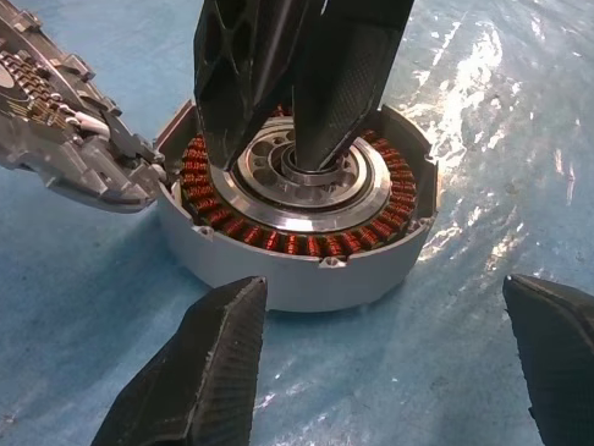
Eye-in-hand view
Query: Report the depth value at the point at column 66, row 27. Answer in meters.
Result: 0.274 m.
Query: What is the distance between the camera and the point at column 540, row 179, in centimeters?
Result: 22.1 cm.
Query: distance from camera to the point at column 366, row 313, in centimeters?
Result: 15.3 cm.
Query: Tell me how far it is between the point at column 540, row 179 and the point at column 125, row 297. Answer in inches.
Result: 7.4 in.
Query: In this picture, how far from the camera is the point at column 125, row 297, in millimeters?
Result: 149 mm.
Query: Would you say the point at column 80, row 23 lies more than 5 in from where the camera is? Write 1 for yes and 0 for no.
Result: 1
